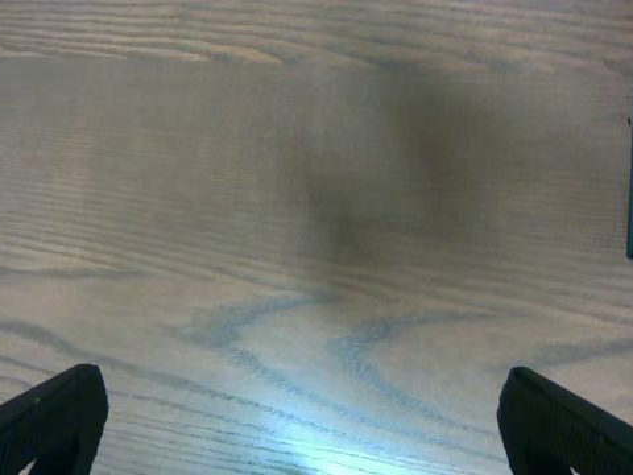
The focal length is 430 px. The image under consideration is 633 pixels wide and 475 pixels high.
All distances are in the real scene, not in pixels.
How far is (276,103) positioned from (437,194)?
5.56 inches

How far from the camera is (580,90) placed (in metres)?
0.314

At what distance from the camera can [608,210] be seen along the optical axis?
293 mm

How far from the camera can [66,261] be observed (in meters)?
0.322

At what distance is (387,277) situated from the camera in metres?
0.297

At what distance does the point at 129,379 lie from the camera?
11.73 inches

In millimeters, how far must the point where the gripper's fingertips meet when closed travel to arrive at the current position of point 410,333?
206

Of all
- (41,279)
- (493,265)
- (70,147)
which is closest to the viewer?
(493,265)

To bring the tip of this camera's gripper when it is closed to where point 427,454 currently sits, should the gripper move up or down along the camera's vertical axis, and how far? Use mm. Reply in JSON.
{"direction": "down", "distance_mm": 102}

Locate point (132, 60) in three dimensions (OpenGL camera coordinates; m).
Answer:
(-0.157, 0.151, -0.356)

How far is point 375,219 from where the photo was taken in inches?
12.08

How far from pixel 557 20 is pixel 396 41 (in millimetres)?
120

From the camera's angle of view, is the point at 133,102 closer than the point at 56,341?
No

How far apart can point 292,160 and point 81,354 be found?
21.1 cm

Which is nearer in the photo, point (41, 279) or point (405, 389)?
point (405, 389)

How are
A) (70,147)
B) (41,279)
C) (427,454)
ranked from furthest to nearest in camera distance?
(70,147), (41,279), (427,454)

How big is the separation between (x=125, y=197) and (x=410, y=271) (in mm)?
223

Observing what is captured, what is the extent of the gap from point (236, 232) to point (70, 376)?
23.0 cm

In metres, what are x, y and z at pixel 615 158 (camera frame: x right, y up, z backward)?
(0.205, 0.054, -0.301)

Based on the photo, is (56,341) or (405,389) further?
(56,341)

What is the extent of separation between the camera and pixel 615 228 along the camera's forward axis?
290 mm

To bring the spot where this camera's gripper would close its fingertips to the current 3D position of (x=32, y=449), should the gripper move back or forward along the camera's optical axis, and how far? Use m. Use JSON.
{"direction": "back", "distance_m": 0.022}

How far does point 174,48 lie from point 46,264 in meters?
0.205

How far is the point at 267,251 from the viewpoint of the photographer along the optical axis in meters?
0.309

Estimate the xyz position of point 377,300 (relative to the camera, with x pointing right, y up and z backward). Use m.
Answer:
(0.041, -0.043, -0.294)

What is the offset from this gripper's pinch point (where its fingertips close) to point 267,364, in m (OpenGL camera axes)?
(-0.029, -0.053, -0.197)

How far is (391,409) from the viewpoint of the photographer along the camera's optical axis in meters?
0.278
